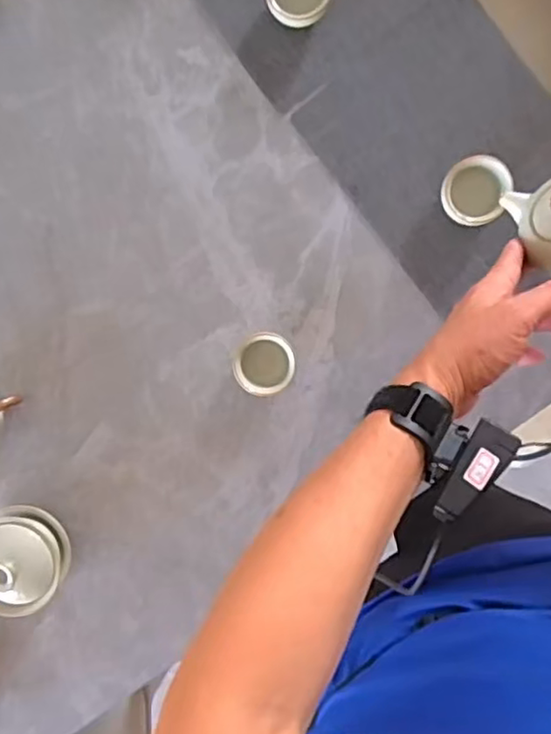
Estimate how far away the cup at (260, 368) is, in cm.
60.5
